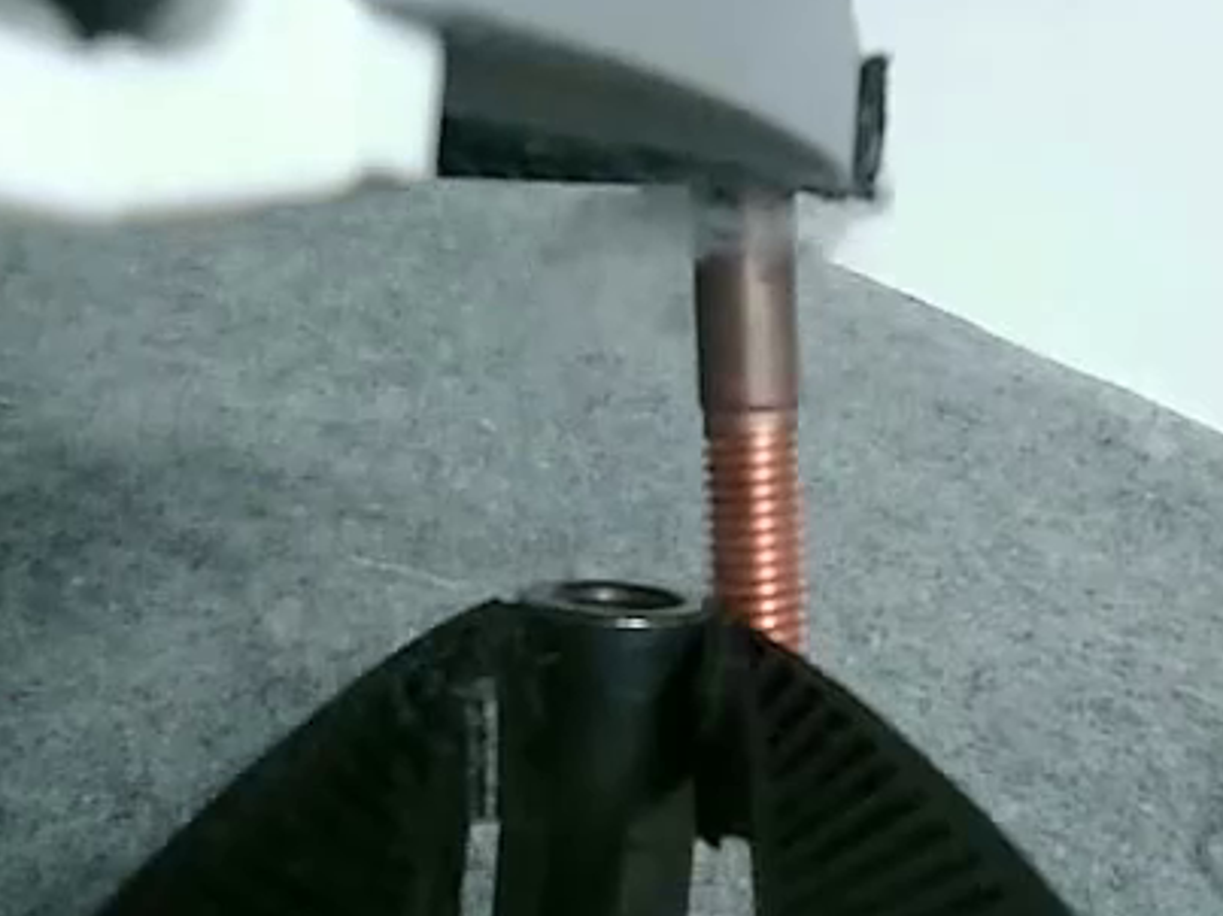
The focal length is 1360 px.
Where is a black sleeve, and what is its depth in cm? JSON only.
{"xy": [593, 844], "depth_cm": 11.1}
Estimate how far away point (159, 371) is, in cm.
34.9
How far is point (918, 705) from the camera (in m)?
0.313
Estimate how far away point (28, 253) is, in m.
0.380
